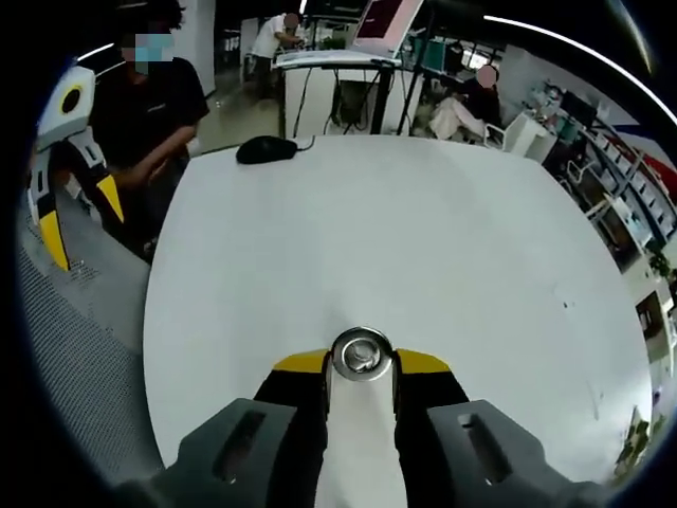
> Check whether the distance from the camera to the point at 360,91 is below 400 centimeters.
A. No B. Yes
B. Yes
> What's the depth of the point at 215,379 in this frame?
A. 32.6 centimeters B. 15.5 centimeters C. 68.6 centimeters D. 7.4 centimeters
B. 15.5 centimeters
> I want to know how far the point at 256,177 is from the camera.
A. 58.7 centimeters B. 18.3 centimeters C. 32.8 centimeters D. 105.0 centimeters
C. 32.8 centimeters
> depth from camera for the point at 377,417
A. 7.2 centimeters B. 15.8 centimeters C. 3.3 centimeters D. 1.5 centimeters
B. 15.8 centimeters
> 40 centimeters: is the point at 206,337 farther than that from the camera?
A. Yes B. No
B. No
